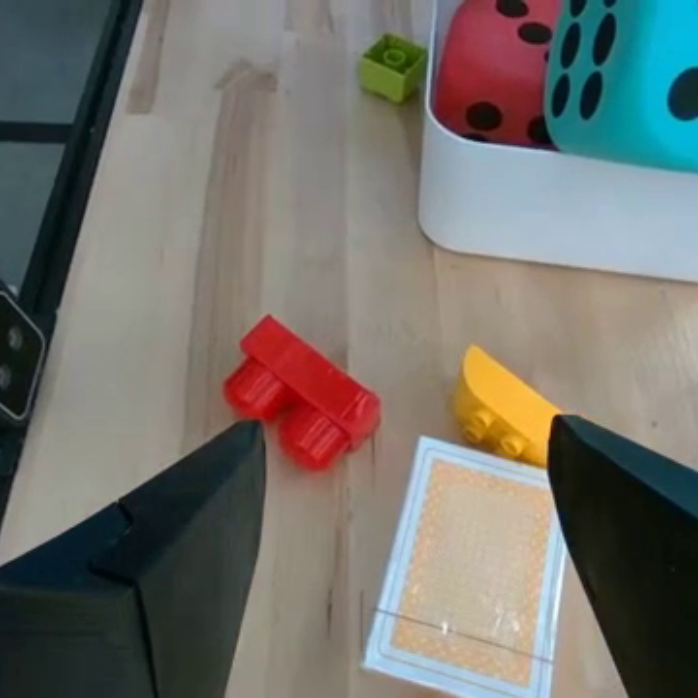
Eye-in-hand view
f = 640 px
If the image were rotated 180 degrees in its own plane, which side of the red two-knob plastic block near (305, 394) would the orange-backed card pack be on, right or left?
left

In a horizontally flipped copy of this photo, which side would the red two-knob plastic block near (305, 394) be on compared with the small yellow plastic block near (503, 406), left or right?
right

If the frame were rotated by two half-turns, where would the little green plastic block near (394, 66) sit relative to the small yellow plastic block near (503, 406), left or right?
left

As a diptych made by cutting this image in two, which panel shows the orange-backed card pack, left or right?
right

Does the orange-backed card pack fall short of being as far from the camera as the little green plastic block near (394, 66)?
yes

To bring the camera into contact with one of the little green plastic block near (394, 66) or the red two-knob plastic block near (305, 394), which needs less travel?
the red two-knob plastic block

